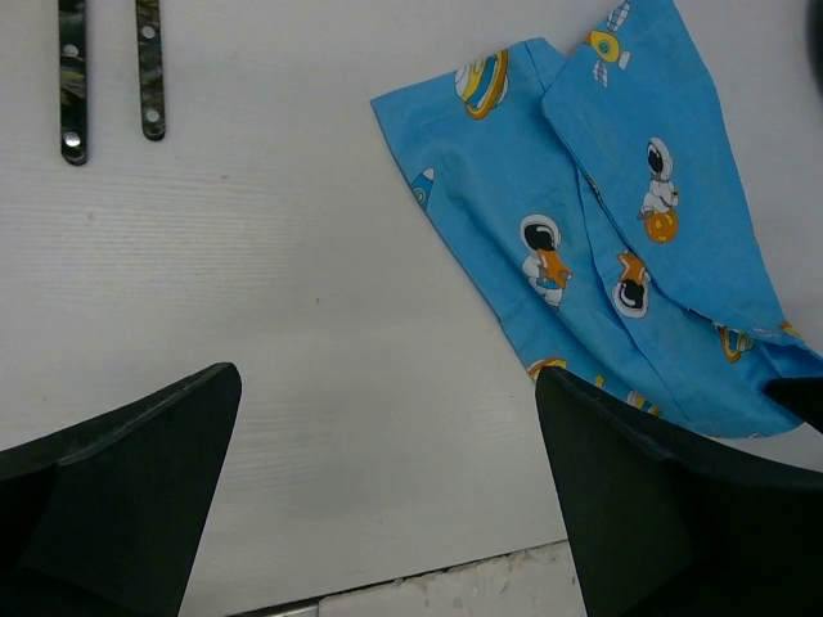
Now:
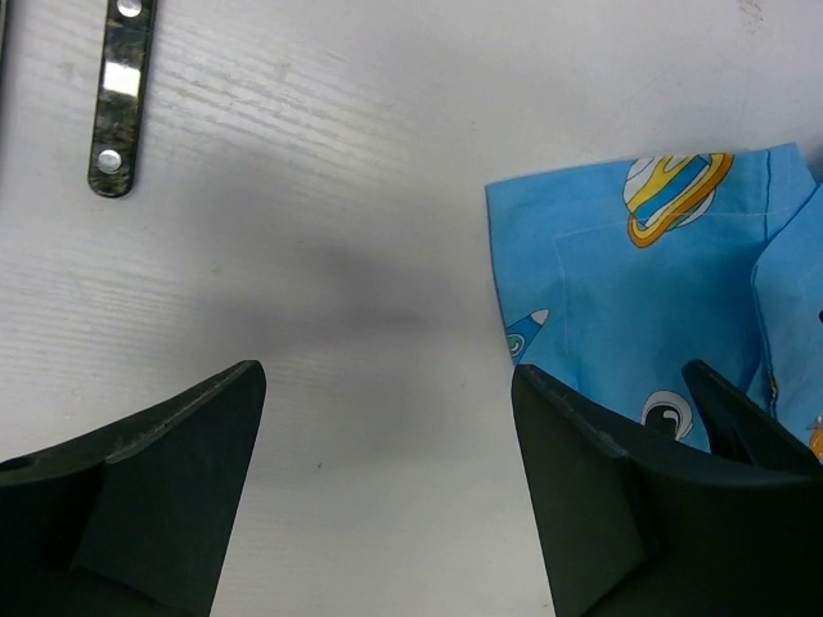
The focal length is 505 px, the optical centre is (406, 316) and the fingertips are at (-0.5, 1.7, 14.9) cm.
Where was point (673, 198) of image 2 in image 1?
[487, 87]
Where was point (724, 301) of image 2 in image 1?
[542, 142]
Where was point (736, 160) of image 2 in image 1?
[508, 52]
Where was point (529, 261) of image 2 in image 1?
[411, 141]
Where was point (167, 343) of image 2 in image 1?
[204, 228]
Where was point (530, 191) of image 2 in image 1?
[397, 100]
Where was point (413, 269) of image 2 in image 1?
[340, 158]
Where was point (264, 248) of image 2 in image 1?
[247, 160]
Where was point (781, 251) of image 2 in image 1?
[558, 95]
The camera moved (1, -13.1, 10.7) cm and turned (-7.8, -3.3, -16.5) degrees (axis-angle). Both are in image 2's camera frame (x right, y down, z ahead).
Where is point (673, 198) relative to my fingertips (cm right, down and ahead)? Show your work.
Match in image 1: (487, 87)
Lens distortion: small
Corrected for the turn = (487, 87) rotated by (7.8, 3.3, 16.5) degrees = (602, 36)
Shift in y = 36 - 198 = -162 px
Pixels from centre = 36 - 316 = -280 px
Depth = (focal length · move down - pixels from centre · move ahead) / shift = (505 · (-13.1) - (-280) · 10.7) / (-162) = (-6615.5 - (-2996)) / (-162) = -3619.5 / (-162) = 22.3 cm
Right of the camera = (x - centre x) · depth / focal length = (673 - 406) · 22.3 / 505 = 11.8 cm
Down from the camera = (y - centre y) · depth / focal length = (198 - 316) · 22.3 / 505 = -5.2 cm
From the fingertips = (right, down, depth) - fingertips = (11.8, -5.2, 22.3) - (-0.5, 1.7, 14.9) = (12.3, -6.9, 7.4) cm
Between the fingers? no
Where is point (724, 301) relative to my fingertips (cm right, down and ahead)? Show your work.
Match in image 1: (542, 142)
Lens distortion: small
Corrected for the turn = (542, 142) rotated by (7.8, 3.3, 16.5) degrees = (639, 112)
Shift in y = 112 - 301 = -189 px
Pixels from centre = 112 - 316 = -204 px
Depth = (focal length · move down - pixels from centre · move ahead) / shift = (505 · (-13.1) - (-204) · 10.7) / (-189) = (-6615.5 - (-2182.8)) / (-189) = -4432.7 / (-189) = 23.5 cm
Right of the camera ≈ 15.0 cm
Down from the camera ≈ -0.7 cm
From the fingertips = (right, down, depth) - fingertips = (15.0, -0.7, 23.5) - (-0.5, 1.7, 14.9) = (15.5, -2.4, 8.6) cm
Between the fingers? no
